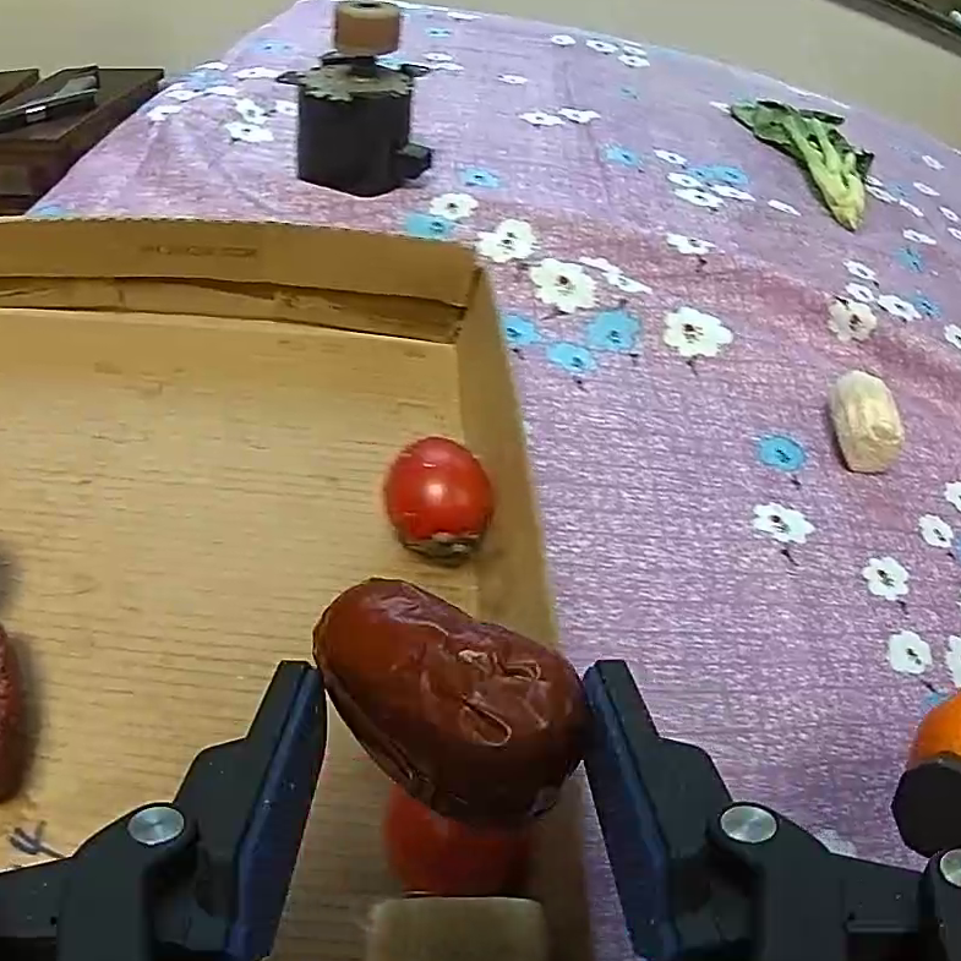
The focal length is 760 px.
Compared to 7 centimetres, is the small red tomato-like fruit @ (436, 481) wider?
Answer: Nope.
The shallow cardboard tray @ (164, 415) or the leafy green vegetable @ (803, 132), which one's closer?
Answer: The shallow cardboard tray.
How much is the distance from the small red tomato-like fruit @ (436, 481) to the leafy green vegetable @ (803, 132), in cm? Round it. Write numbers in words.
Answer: Forty-seven centimetres.
